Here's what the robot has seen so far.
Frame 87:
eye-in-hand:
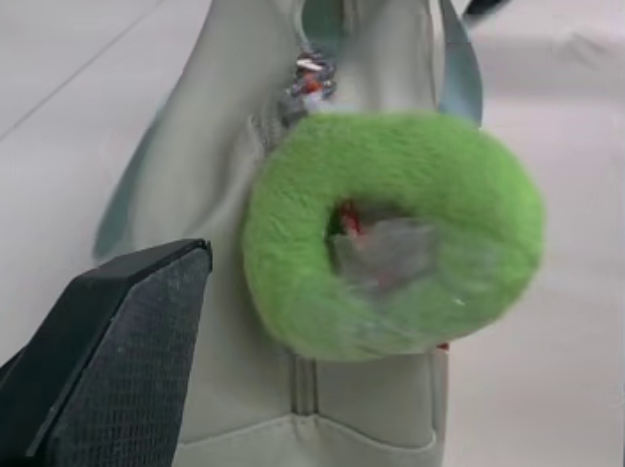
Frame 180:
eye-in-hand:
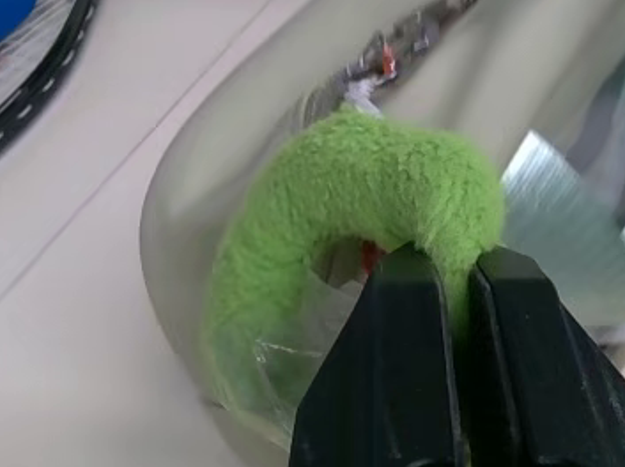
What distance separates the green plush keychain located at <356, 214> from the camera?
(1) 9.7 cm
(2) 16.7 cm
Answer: (1)
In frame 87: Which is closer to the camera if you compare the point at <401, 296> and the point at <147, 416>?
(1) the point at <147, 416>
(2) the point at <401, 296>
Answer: (1)
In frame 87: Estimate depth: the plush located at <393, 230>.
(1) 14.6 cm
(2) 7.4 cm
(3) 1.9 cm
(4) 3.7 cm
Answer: (1)
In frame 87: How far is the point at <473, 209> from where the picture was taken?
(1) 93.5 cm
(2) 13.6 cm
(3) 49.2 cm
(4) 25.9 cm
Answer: (2)
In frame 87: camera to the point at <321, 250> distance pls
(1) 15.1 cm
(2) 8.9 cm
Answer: (1)
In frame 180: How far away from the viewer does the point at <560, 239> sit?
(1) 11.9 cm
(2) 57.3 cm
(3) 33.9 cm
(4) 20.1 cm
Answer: (1)
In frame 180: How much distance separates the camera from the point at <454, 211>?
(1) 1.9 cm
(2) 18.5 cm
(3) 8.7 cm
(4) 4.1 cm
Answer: (3)
